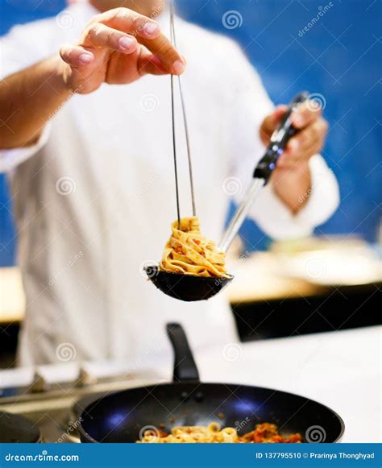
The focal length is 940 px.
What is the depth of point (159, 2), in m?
1.25
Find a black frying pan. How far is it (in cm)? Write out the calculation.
Position in the image: (202, 406)
Endpoints: (91, 403), (340, 418)
Size in the image = sqrt((340 - 91)^2 + (418 - 403)^2) = 249 px
Physical size ≈ 26.5 cm
Depth = focal length * physical size / size in the image = 940 * 26.5 / 249 = 100.0 cm
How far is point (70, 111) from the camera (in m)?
1.35
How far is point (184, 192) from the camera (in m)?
1.40
